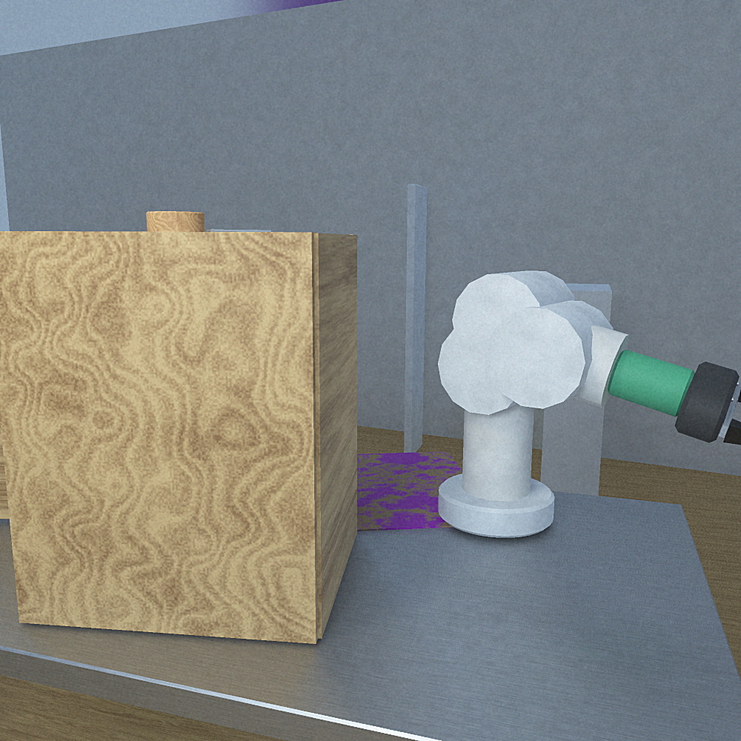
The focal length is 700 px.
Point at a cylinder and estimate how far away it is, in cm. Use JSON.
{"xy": [175, 221], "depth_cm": 66.0}
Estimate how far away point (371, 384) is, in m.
4.339
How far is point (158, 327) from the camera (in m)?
0.562
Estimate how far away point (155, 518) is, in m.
0.593
